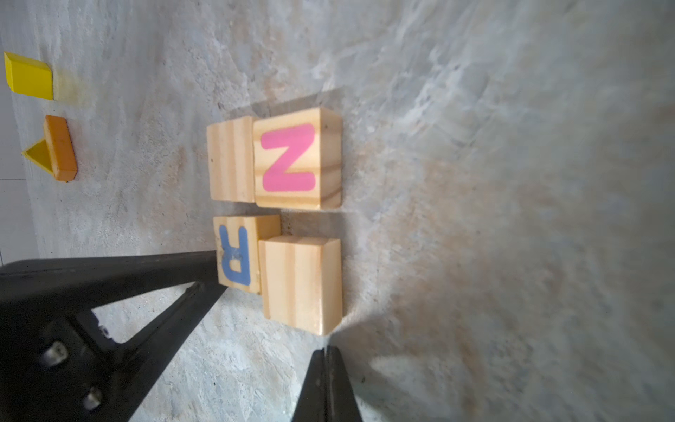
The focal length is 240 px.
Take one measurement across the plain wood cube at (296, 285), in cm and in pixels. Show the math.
Physical size: about 3.0 cm
Edge pixels: (262, 287), (341, 284)
Size in the image = sqrt((341 - 262)^2 + (287 - 284)^2) = 79 px
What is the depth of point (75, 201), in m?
0.280
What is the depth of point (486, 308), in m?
0.066
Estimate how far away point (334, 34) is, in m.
0.081
